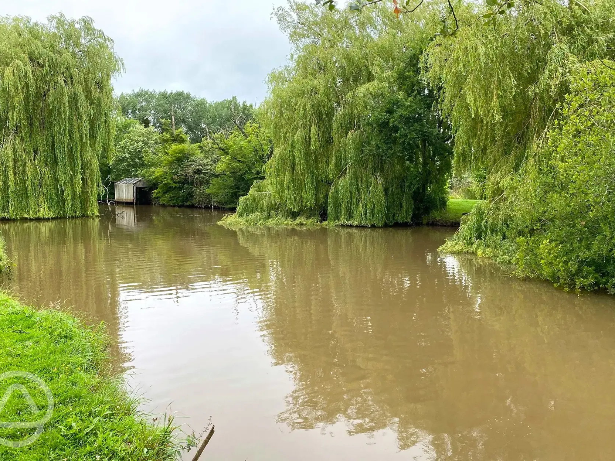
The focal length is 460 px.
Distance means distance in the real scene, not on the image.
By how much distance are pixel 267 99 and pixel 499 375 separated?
60.5ft

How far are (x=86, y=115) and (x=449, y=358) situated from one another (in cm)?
2170

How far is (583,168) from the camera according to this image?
727cm

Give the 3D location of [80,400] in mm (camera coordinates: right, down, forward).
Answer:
(-1772, 1326, 3562)

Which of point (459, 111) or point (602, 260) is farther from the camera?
point (459, 111)

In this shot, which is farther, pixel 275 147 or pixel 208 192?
pixel 208 192

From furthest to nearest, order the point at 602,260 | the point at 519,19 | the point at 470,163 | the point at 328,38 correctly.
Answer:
1. the point at 328,38
2. the point at 470,163
3. the point at 519,19
4. the point at 602,260

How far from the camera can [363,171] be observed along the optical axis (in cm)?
1960

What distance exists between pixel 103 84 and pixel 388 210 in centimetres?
1548

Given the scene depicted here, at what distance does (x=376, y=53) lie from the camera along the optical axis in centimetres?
1989

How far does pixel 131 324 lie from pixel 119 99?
6380cm

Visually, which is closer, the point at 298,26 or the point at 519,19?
the point at 519,19

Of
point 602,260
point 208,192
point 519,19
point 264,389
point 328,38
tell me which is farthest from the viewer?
point 208,192

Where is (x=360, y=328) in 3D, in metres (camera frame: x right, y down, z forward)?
(0.74, 1.38, 6.43)

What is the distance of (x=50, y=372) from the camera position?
3.99 meters

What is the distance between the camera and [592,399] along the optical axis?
14.3 ft

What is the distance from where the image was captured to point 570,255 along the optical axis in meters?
7.85

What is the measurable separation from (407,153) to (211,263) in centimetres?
1076

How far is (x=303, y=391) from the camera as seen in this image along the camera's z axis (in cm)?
459

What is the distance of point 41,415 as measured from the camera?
325cm

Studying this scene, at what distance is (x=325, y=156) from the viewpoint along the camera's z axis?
20461 mm

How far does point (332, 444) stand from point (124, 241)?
14.4 meters

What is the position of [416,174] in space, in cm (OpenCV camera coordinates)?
(464, -240, 1953)
